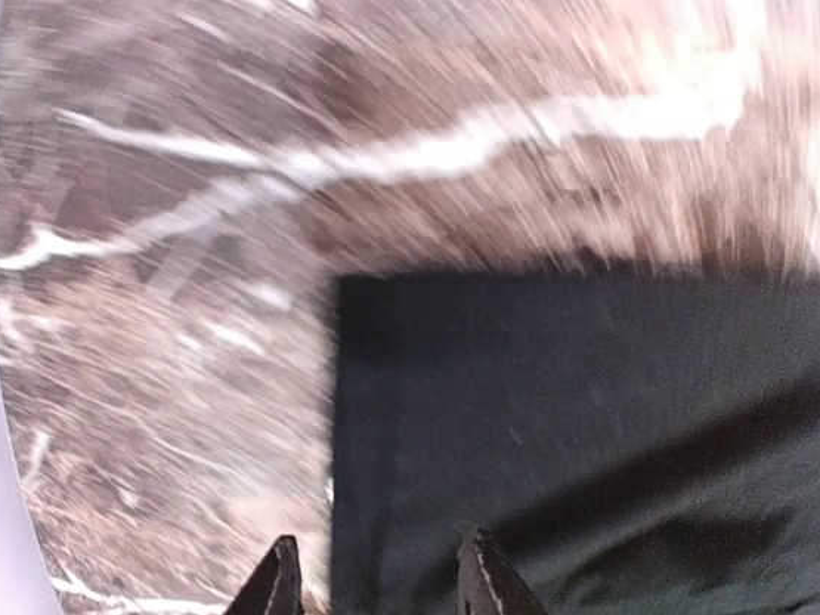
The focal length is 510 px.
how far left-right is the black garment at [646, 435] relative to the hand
Approximately 8.8 cm to the right.
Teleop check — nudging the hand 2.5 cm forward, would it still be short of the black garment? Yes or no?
yes
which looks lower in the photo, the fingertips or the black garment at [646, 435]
The fingertips are lower in the photo.
